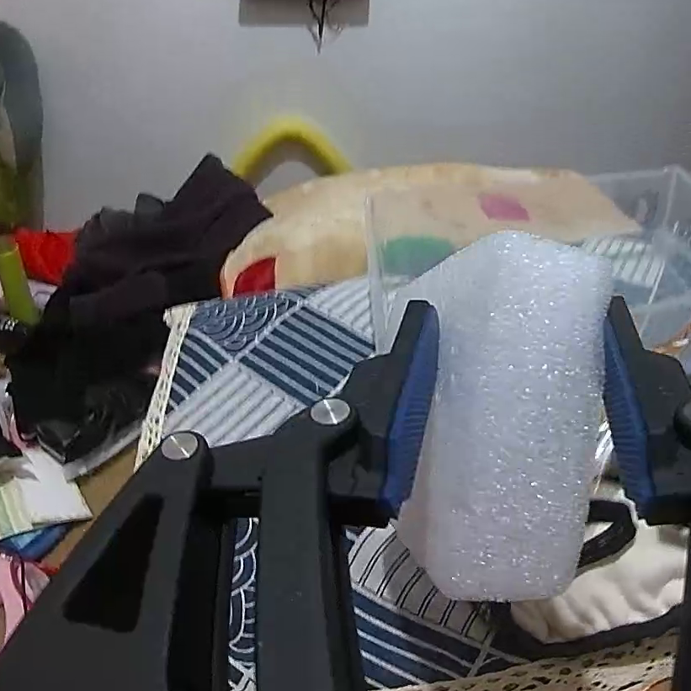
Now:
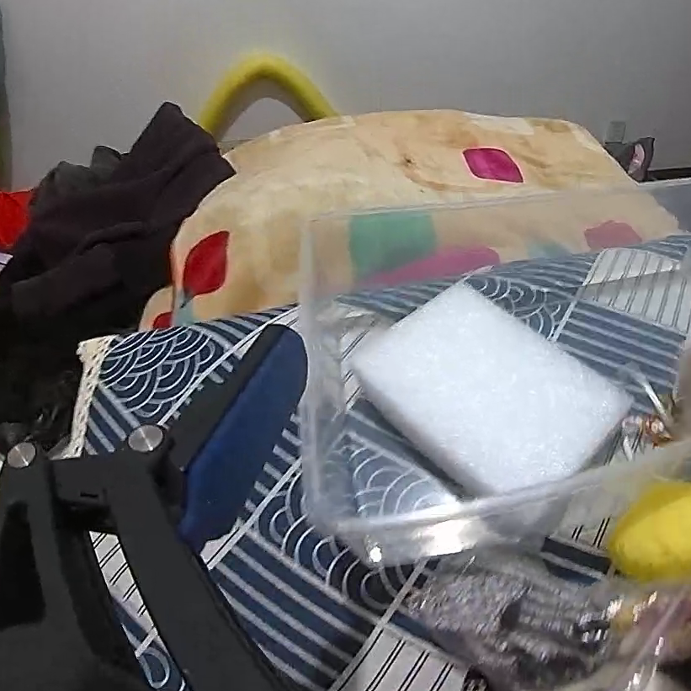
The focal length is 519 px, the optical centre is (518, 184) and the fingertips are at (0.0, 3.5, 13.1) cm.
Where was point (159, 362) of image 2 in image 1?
[243, 312]
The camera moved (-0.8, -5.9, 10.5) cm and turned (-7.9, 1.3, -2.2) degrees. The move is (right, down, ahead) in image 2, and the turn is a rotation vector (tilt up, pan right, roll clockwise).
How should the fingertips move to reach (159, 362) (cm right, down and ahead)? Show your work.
In image 1: (243, 312)
Lens distortion: too large to triangulate
Estimated depth ≈ 22.2 cm
Right of the camera ≈ -19.7 cm
Down from the camera ≈ 9.8 cm
From the fingertips = (right, down, depth) - fingertips = (-19.7, 9.8, 22.2) - (0.0, 3.5, 13.1) = (-19.7, 6.3, 9.1) cm
Would the fingertips close on that exact spot? no
